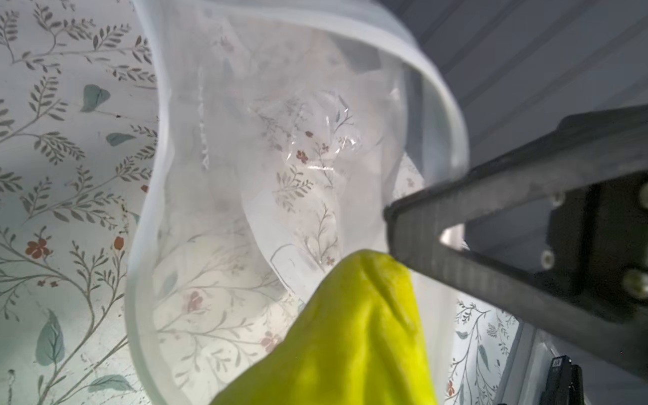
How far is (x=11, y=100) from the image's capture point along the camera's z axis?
0.838 ft

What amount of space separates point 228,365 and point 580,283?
24.0 centimetres

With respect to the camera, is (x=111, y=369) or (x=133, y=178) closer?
(x=111, y=369)

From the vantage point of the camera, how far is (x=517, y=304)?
0.312 feet

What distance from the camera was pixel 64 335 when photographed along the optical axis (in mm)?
209

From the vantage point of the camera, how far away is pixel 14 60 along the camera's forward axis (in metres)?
0.270

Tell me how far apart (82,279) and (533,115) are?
1.839 ft

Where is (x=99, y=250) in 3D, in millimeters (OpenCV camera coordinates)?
(-165, 34, 243)

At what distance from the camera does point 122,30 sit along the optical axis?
0.342 metres

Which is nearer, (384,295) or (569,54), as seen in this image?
(384,295)

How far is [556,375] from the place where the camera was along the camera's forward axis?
51.9 centimetres

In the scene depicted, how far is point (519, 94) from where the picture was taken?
0.499m

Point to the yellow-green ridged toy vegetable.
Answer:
(322, 404)

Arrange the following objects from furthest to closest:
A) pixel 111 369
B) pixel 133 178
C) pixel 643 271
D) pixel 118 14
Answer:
pixel 118 14, pixel 133 178, pixel 111 369, pixel 643 271

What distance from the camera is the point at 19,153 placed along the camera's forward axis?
0.242 meters

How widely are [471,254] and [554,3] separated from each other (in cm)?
49.1

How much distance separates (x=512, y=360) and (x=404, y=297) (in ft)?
1.682

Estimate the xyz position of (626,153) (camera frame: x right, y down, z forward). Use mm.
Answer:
(71, -10, 81)

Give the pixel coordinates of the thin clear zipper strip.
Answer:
(426, 76)
